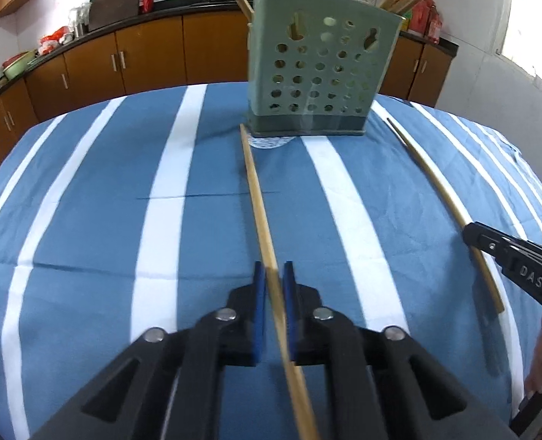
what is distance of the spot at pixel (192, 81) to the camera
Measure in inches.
43.0in
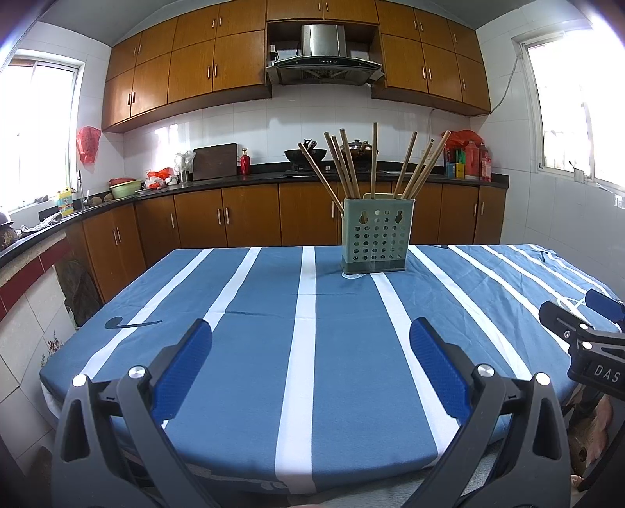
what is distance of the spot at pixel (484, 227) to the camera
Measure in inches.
64.5in
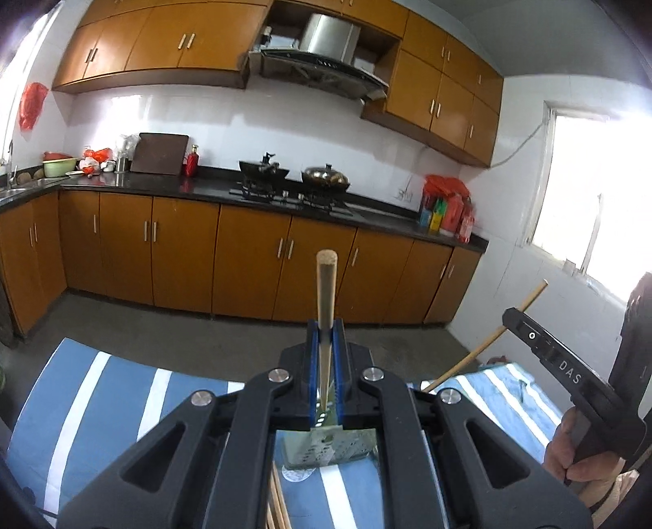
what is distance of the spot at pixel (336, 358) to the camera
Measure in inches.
3.6in
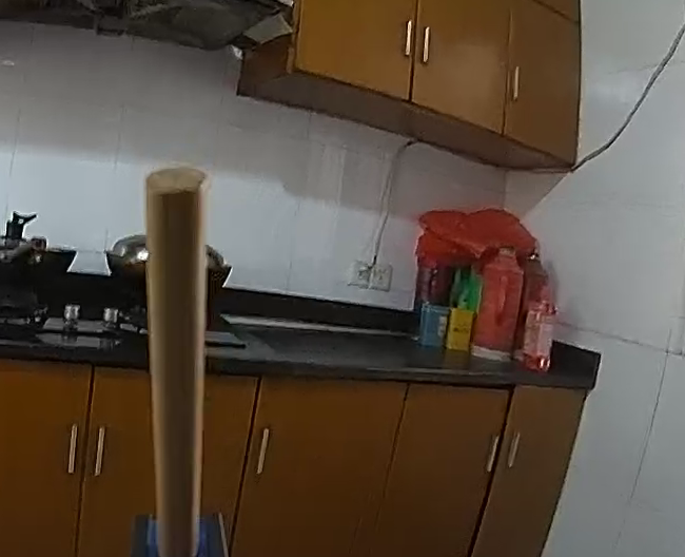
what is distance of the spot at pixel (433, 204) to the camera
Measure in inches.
92.0in
